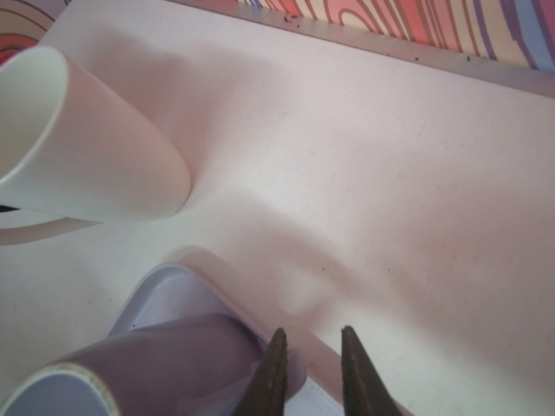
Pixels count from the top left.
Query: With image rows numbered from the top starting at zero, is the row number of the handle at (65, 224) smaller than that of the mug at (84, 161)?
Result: no
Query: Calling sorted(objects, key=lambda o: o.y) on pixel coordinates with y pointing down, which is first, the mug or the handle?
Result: the mug
